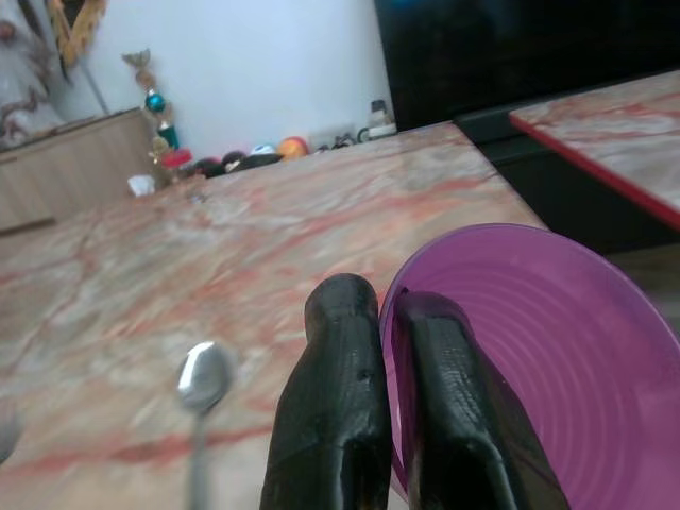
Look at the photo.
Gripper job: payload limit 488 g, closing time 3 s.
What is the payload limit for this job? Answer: The payload limit is 488 g.
Is the purple bowl at [553, 360] nearer the camera than the metal spoon at [203, 383], or is it the reverse? Answer: The purple bowl
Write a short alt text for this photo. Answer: Black gripper fingers hold the rim of a purple bowl above a marbled surface with a metal spoon nearby.
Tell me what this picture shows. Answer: It shows a gripper's two black fingers at the edge of a purple bowl, with a spoon on a red-veined, stone-like surface and some clutter along a white wall behind.
Would you say point [234, 267] lies more than 1000 mm from where the camera is? Answer: No
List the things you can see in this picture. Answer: In view are two black gripper fingers, a purple bowl, a metal spoon, a marble-patterned surface, a wooden cabinet, a large dark panel and assorted small items in the background.
